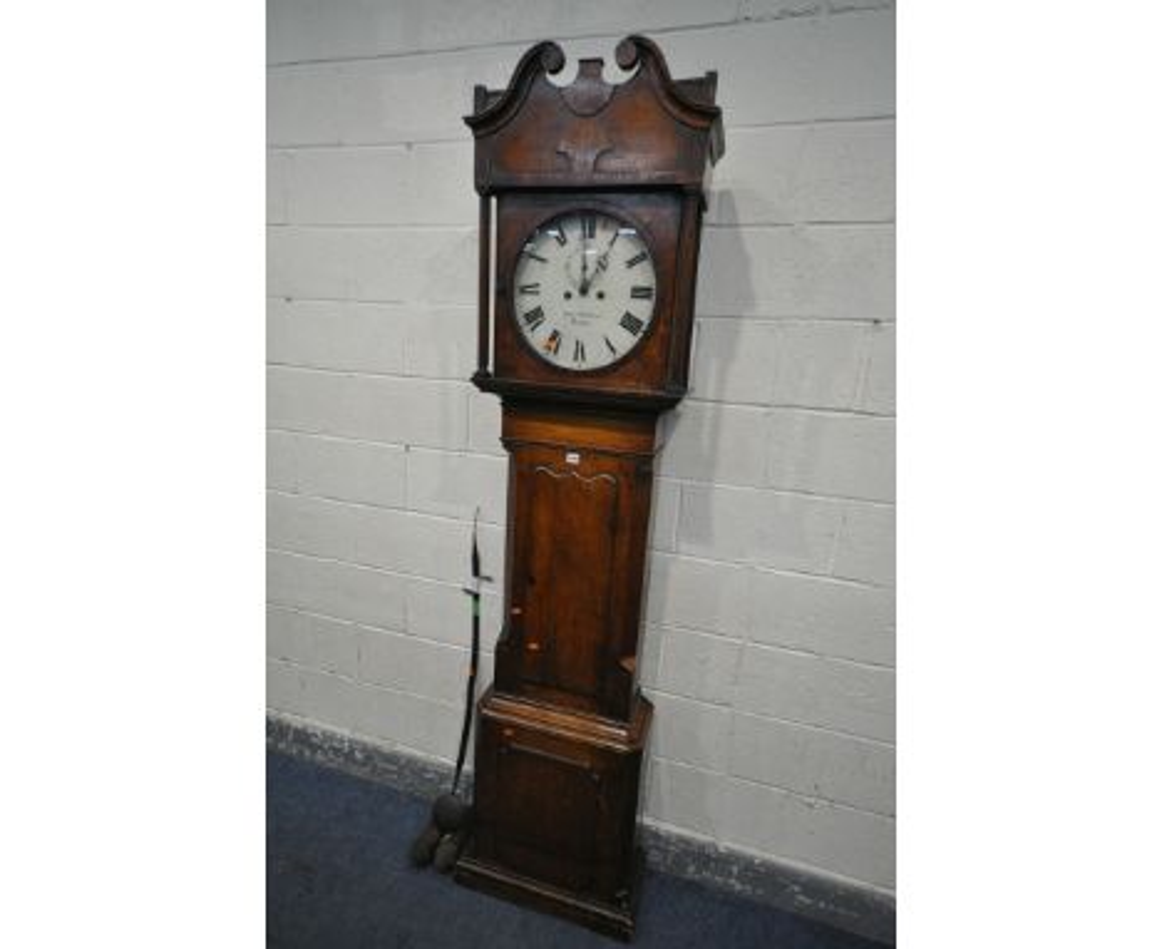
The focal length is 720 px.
(1) Planning a pinch grasp: is the white clock dial seen at [584, 291] narrower than the 50 cm finger gap? (yes/no)
Solution: Yes.
(2) Determine the physical width of the circular dial bezel. No need to be exact.
Solution: About 37 cm, judging by the image.
(3) From end to end, how long is the carved wooden crest? No need to be exact.
Solution: I make the carved wooden crest about 52 cm.
(4) In this picture, how far from the camera is the carved wooden crest? No need to be exact.
Solution: Its depth is about 149 cm.
(5) Decide: the oak clock case seen at [582, 455] or the clock base panel seen at [552, 895], larger in actual size.
Solution: Looks like the oak clock case.
(6) At what distance from the camera does the circular dial bezel appear? No need to be exact.
Solution: Maybe 152 cm.
